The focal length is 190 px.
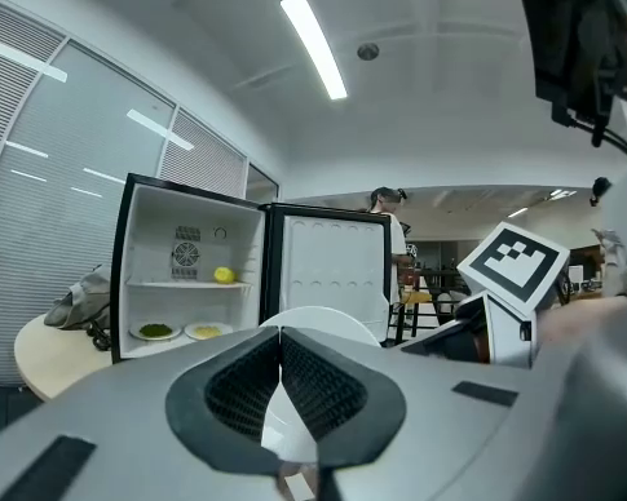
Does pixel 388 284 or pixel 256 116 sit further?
pixel 256 116

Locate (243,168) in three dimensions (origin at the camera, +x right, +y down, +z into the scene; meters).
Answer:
(-0.835, -1.007, 2.144)

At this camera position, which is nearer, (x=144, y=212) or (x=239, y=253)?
(x=144, y=212)

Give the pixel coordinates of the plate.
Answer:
[325,320]

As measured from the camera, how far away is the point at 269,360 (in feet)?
0.322

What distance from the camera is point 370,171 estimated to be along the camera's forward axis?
2620 mm

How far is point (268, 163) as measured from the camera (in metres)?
2.574

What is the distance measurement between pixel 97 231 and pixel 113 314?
1062mm

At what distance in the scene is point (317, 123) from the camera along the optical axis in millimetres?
2897

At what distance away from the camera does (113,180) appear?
32.74 inches

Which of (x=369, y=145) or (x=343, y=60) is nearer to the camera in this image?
(x=343, y=60)

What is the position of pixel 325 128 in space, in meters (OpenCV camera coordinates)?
(0.251, -1.979, 2.854)

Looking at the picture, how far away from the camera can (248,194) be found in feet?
8.613

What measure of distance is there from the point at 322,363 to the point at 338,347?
0.012 metres

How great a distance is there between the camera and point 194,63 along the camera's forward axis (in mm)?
1258

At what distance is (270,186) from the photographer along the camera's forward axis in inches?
112.76

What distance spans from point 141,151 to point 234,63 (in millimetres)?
1772

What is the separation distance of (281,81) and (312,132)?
1.012 metres
